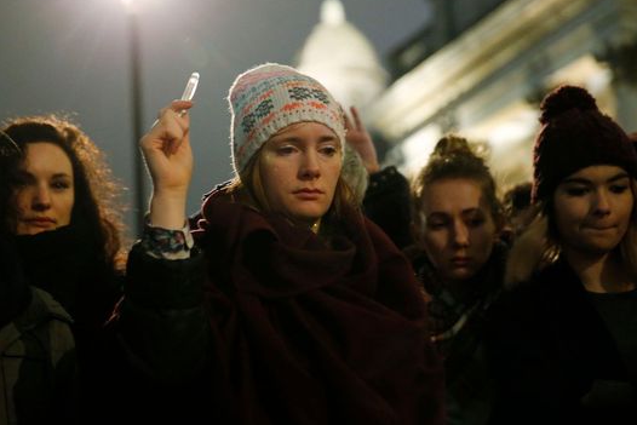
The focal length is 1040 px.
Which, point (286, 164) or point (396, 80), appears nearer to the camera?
point (286, 164)

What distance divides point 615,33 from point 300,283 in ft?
75.7

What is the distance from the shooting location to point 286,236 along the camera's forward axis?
2.89 m

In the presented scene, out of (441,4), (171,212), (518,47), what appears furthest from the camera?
(441,4)

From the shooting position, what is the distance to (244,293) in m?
2.79

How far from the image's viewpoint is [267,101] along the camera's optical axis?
321 centimetres

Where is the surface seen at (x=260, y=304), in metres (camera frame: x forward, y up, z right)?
(2.79, -0.25, -0.15)

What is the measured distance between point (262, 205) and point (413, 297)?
1.77ft

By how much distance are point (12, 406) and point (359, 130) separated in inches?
97.2

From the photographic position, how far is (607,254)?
379cm

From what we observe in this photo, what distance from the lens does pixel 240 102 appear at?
332 centimetres

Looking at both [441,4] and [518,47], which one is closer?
[518,47]

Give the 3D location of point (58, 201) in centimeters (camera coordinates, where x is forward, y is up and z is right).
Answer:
(379, 4, -95)

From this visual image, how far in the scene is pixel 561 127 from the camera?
3852 mm

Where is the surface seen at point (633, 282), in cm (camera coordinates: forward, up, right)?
(371, -25, 111)

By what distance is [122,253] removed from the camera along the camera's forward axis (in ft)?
13.0

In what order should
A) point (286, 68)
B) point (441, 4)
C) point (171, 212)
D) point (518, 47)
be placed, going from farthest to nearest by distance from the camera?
point (441, 4) → point (518, 47) → point (286, 68) → point (171, 212)

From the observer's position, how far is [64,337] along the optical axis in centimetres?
308

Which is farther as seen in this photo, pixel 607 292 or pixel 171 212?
pixel 607 292

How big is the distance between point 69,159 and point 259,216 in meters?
1.34

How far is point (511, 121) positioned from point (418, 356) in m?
29.0

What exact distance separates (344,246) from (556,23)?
81.8 feet

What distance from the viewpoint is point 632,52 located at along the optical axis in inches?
962
